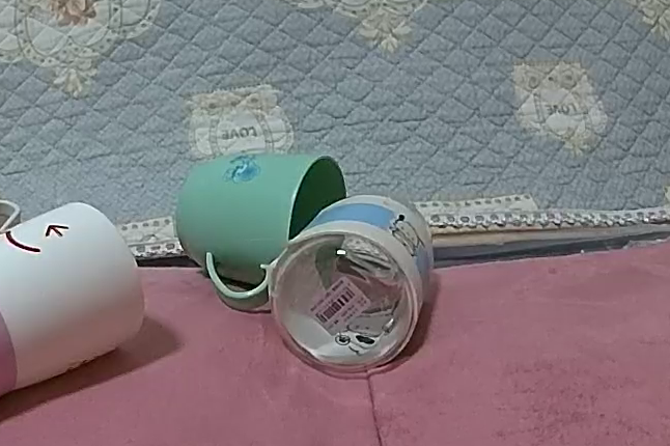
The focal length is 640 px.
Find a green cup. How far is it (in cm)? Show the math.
Pixel: (245, 205)
Edge pixels: (205, 268), (290, 153)
Size in the image = √((290 - 205)² + (268 - 153)²) = 143 px
Actual size ≈ 9.0 cm
Distance = focal length × actual size / size in the image = 640 × 9.0 / 143 = 40.3 cm
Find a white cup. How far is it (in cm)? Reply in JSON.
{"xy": [49, 294], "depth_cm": 27.0}
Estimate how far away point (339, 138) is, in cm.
53.5
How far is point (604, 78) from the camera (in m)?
0.506
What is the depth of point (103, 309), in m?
0.288
